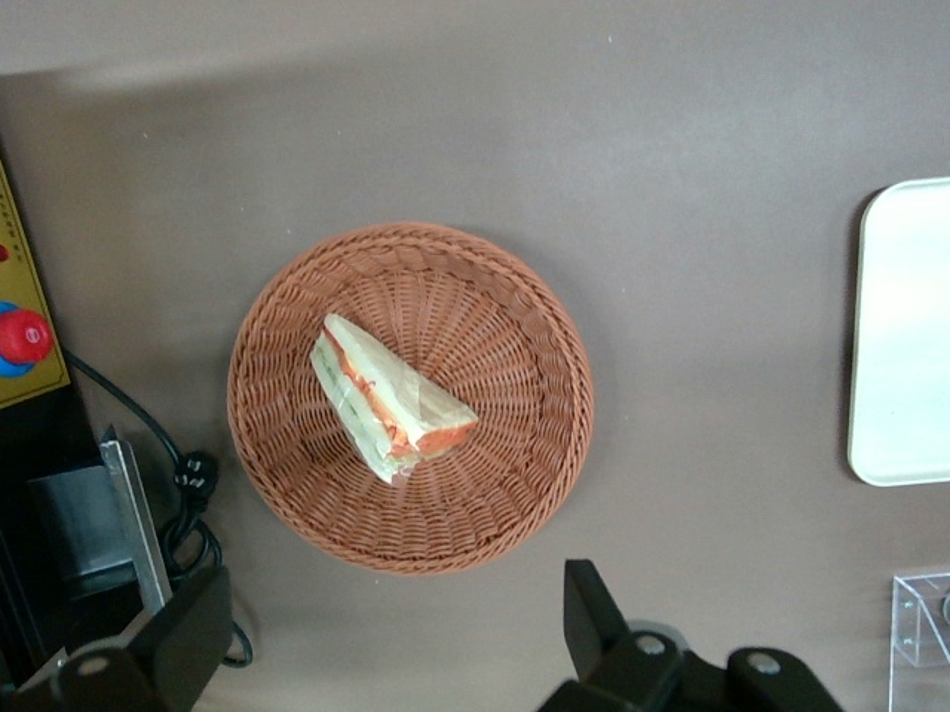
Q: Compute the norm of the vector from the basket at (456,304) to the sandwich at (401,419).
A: Approximately 11.3 cm
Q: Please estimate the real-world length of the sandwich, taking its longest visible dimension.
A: Approximately 13.5 cm
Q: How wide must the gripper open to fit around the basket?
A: Approximately 28.9 cm
